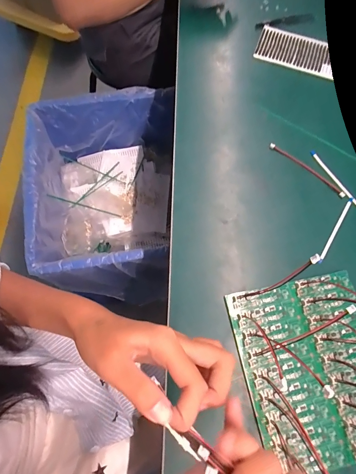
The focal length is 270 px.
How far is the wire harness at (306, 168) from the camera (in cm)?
41.8
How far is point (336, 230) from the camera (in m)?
0.388
